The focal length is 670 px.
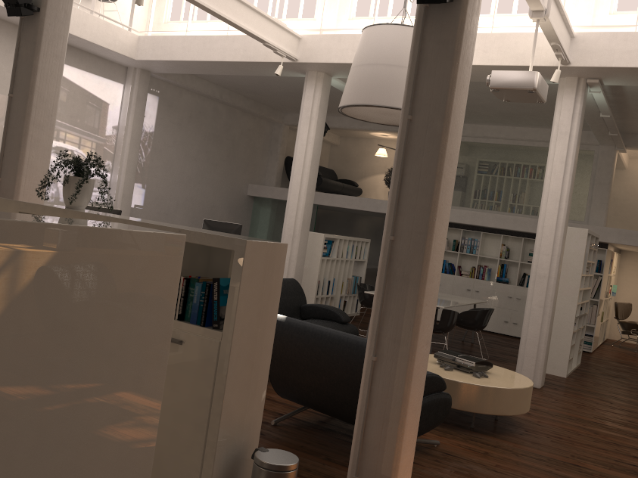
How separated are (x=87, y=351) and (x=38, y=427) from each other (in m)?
0.41

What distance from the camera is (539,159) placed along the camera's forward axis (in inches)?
680

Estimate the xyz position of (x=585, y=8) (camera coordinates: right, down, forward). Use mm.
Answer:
(4367, -3779, 10980)

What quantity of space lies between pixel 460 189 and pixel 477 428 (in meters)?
11.1

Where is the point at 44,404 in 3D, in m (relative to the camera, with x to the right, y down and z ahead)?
(-1.30, 0.78, 3.17)

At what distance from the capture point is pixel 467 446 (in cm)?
711

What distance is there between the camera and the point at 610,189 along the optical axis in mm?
16326

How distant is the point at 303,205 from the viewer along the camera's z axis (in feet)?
42.6

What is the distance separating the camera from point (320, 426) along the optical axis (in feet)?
23.1

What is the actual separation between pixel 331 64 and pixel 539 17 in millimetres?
4819

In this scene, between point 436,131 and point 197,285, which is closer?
point 197,285

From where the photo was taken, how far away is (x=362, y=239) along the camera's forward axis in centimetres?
1535

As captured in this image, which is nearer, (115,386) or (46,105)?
(115,386)

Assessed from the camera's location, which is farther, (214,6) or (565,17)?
(214,6)

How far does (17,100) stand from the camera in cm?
741

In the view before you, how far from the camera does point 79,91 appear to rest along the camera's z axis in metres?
14.2

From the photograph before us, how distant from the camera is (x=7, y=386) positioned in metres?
2.98

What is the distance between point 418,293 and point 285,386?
2.20m

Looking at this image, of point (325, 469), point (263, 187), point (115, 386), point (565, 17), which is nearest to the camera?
point (115, 386)

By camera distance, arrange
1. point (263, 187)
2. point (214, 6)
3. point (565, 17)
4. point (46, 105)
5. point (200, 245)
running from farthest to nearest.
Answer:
point (263, 187), point (214, 6), point (565, 17), point (46, 105), point (200, 245)

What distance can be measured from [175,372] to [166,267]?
117 centimetres

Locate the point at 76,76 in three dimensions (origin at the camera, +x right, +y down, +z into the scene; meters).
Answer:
(-5.13, -3.44, 14.04)

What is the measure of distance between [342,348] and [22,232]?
364cm
